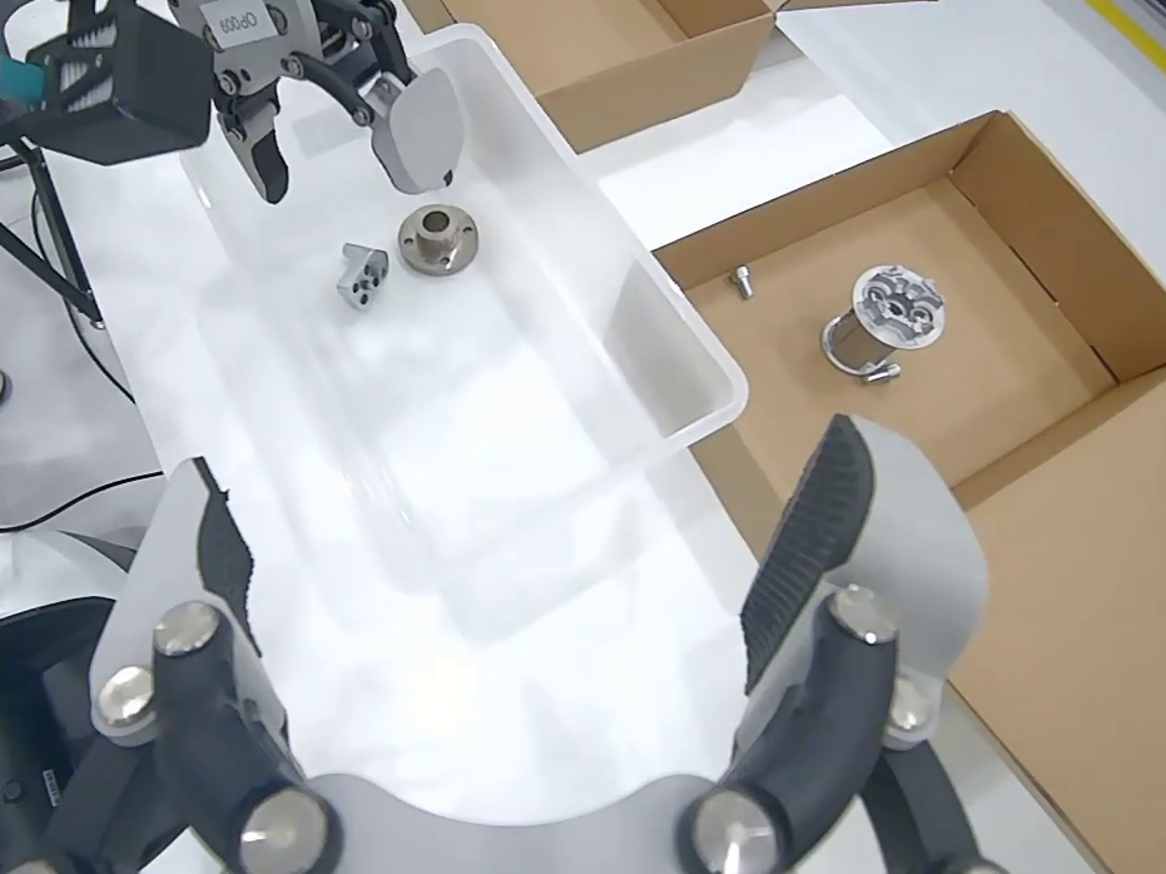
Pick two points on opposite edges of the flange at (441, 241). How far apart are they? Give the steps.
Real size ≈ 5.5 cm
Edges: (397, 241), (477, 241)
Size in the image = 477 - 397 = 80 px
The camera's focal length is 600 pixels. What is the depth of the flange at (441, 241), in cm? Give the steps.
Depth = focal length · real size / size in the image = 600 · 5.5 / 80 = 41.2 cm
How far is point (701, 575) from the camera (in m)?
0.35
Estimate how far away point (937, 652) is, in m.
0.08
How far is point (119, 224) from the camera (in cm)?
41.4
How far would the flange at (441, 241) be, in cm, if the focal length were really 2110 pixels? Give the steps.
Depth = focal length · real size / size in the image = 2110 · 5.5 / 80 = 145.1 cm
